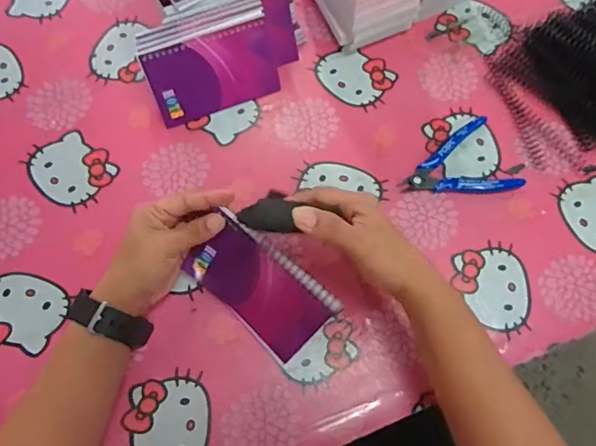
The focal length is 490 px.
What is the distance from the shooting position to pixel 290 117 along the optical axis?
0.525 metres

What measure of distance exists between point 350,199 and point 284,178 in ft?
0.420

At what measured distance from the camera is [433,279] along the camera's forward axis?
34.1 centimetres

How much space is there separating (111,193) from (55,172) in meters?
0.064

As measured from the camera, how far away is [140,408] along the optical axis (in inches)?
16.54

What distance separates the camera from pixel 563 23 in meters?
0.530

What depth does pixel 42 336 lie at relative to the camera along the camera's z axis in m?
0.438

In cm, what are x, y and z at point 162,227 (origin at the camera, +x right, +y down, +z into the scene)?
(-11.0, 0.3, 39.6)

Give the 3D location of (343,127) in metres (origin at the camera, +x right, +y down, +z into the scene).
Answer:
(0.049, -0.103, 0.522)

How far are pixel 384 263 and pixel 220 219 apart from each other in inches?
5.72

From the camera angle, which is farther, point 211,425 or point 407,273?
point 211,425

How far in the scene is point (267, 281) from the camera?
0.411 metres

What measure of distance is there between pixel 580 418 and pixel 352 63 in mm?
1142

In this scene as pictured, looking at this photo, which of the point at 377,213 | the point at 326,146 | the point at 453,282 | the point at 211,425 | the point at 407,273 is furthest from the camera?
the point at 326,146

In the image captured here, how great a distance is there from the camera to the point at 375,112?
530mm

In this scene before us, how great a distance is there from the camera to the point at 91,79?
0.535m

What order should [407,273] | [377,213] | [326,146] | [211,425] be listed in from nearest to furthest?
[407,273], [377,213], [211,425], [326,146]

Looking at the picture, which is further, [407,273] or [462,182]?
[462,182]

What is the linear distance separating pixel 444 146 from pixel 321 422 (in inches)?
11.65

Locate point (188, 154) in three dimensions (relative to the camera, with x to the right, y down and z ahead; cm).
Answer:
(-11.4, -7.1, 50.5)

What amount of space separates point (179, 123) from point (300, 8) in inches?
8.24

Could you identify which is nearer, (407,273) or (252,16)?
(407,273)

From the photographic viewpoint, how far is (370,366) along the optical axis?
0.438 metres
